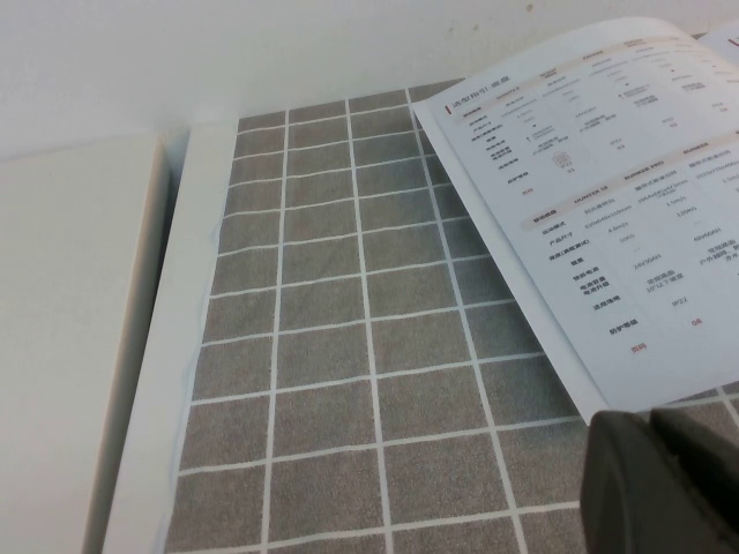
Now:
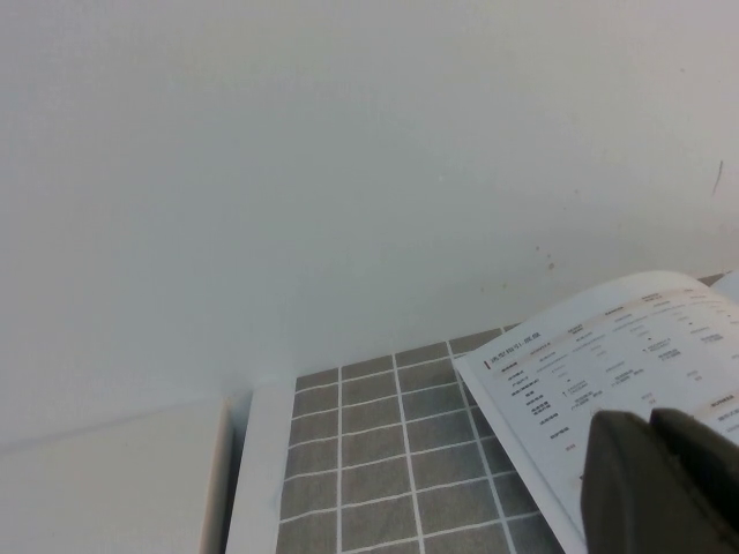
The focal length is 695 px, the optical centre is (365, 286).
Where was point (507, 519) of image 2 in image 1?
[453, 261]
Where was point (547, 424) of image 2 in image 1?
[506, 169]
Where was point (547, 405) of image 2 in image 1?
[508, 150]
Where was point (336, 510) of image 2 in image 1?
[278, 247]
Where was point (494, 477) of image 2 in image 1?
[444, 222]
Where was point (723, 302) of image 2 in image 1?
[709, 53]
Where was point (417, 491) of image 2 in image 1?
[363, 232]
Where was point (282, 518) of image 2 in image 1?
[220, 252]
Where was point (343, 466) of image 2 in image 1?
[286, 207]
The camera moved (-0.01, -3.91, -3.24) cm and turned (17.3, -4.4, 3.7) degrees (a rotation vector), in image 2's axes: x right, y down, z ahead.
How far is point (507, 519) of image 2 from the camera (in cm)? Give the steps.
Match in image 1: (453, 261)
Lens distortion: small
Corrected for the turn = (453, 261) rotated by (-17.3, 4.4, -3.7) degrees = (517, 469)
Parallax in y = 469 - 519 = -50 px
Pixels from centre = 469 - 286 = 183 px
Depth = (focal length * move down - pixels from centre * move ahead) / parallax = (695 * (-3.91) - 183 * (-3.24)) / (-50) = (-2717.45 - (-592.92)) / (-50) = -2124.53 / (-50) = 42.5 cm
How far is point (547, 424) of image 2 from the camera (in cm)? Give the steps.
Match in image 1: (506, 169)
Lens distortion: small
Corrected for the turn = (506, 169) rotated by (-17.3, 4.4, -3.7) degrees = (561, 370)
Parallax in y = 370 - 424 = -54 px
Pixels from centre = 370 - 286 = 84 px
Depth = (focal length * move down - pixels from centre * move ahead) / parallax = (695 * (-3.91) - 84 * (-3.24)) / (-54) = (-2717.45 - (-272.16)) / (-54) = -2445.29 / (-54) = 45.3 cm
